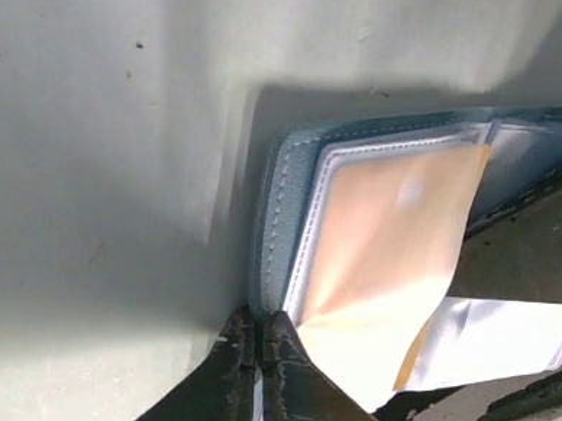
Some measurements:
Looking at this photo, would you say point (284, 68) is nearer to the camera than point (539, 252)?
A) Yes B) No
A) Yes
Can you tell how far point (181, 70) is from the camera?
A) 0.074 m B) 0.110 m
B) 0.110 m
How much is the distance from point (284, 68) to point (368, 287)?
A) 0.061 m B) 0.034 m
A) 0.061 m
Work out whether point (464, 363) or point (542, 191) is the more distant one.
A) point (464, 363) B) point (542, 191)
A) point (464, 363)
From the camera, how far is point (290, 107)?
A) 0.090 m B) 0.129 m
B) 0.129 m
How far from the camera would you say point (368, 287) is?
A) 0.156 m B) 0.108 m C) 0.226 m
A) 0.156 m
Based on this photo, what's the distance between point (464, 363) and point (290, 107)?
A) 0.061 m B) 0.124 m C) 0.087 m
B) 0.124 m
